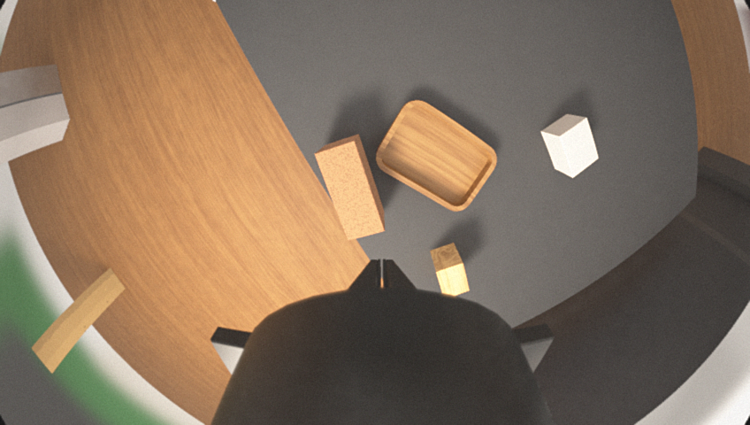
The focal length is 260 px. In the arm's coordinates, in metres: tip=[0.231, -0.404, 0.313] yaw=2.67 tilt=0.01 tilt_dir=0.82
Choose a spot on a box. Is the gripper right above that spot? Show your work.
Box: pixel (352, 187)
Where the gripper would land: (381, 152)
Offset right in the picture ~ -0.033 m
Offset up in the picture ~ -0.032 m
Picture right, in the arm's axes = (cos(yaw), sin(yaw)) = (cos(2.67), sin(2.67)) = (-0.891, 0.454)
Picture up, in the arm's axes = (-sin(yaw), cos(yaw)) = (-0.454, -0.891)
Move = offset right * picture right + offset up * picture up = -0.033 * (-0.891, 0.454) + (-0.032) * (-0.454, -0.891) = (0.044, 0.014) m
Goal = tip + move = (0.231, -0.404) + (0.044, 0.014) = (0.275, -0.390) m
Distance to move = sqrt(0.044**2 + 0.014**2) = 0.046 m
Lined up (within 0.02 m)? 0.046 >= 0.02, so no
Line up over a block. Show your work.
Block: pixel (449, 269)
Where the gripper would land: (381, 152)
Offset right in the picture ~ 0.092 m
Offset up in the picture ~ -0.151 m
Picture right, in the arm's axes = (cos(yaw), sin(yaw)) = (cos(2.67), sin(2.67)) = (-0.891, 0.454)
Picture up, in the arm's axes = (-sin(yaw), cos(yaw)) = (-0.454, -0.891)
Move = offset right * picture right + offset up * picture up = 0.092 * (-0.891, 0.454) + (-0.151) * (-0.454, -0.891) = (-0.013, 0.176) m
Goal = tip + move = (0.231, -0.404) + (-0.013, 0.176) = (0.218, -0.228) m
Distance to move = sqrt((-0.013)**2 + 0.176**2) = 0.176 m
Lined up before the move (within 0.02 m)? 0.176 >= 0.02, so no
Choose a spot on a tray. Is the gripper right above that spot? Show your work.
Tray: pixel (435, 156)
Where the gripper would land: (381, 152)
Offset right in the picture ~ 0.072 m
Offset up in the picture ~ -0.008 m
Picture right, in the arm's axes = (cos(yaw), sin(yaw)) = (cos(2.67), sin(2.67)) = (-0.891, 0.454)
Picture up, in the arm's axes = (-sin(yaw), cos(yaw)) = (-0.454, -0.891)
Move = offset right * picture right + offset up * picture up = 0.072 * (-0.891, 0.454) + (-0.008) * (-0.454, -0.891) = (-0.061, 0.040) m
Goal = tip + move = (0.231, -0.404) + (-0.061, 0.040) = (0.170, -0.364) m
Distance to move = sqrt((-0.061)**2 + 0.040**2) = 0.073 m
Lined up (within 0.02 m)? 0.073 >= 0.02, so no
